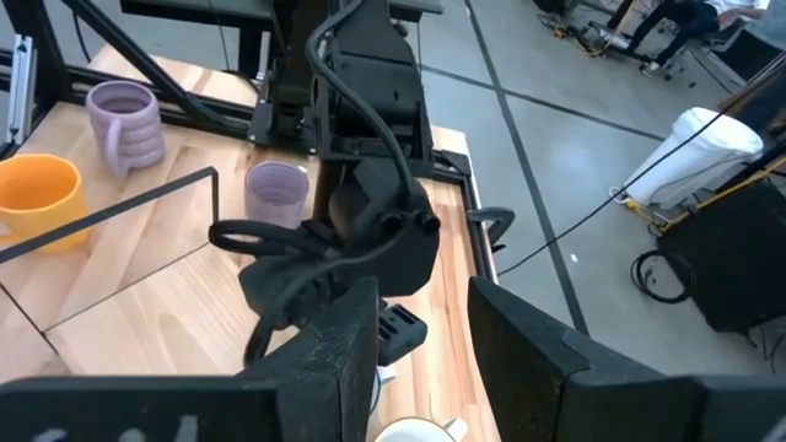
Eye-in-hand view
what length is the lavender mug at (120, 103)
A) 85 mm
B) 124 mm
B)

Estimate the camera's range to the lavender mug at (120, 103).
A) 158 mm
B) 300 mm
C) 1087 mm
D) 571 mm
D)

